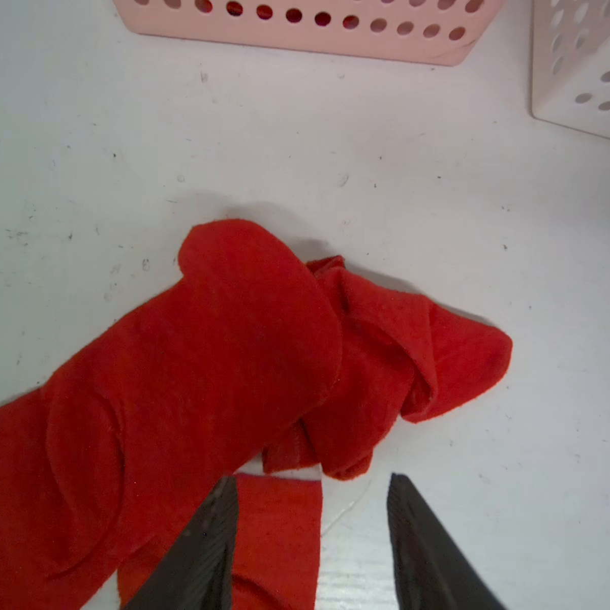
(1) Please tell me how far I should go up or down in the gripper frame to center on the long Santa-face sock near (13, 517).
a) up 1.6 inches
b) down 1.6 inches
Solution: b
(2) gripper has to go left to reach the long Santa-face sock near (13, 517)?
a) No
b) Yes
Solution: b
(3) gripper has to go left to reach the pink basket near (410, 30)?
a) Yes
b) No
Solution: b
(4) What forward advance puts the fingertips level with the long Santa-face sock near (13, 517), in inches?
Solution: 0.8 inches
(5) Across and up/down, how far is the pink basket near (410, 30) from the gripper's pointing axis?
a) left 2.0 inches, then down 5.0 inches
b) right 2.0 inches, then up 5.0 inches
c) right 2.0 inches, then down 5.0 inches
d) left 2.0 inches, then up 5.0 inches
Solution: b
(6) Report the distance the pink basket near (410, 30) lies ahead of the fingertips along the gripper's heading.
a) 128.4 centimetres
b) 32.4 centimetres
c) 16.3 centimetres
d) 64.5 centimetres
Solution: c
